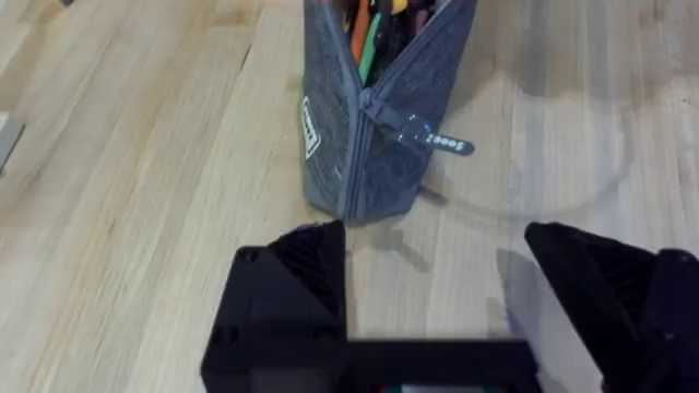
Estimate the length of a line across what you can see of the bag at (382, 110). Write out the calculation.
Physical size: about 9.5 cm
Opposite edges: (300, 109), (444, 111)
Size in pixels = sqrt((444 - 300)^2 + (111 - 109)^2) = 144 px
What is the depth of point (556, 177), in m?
0.279
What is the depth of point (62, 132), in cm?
33.7
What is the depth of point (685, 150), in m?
0.278
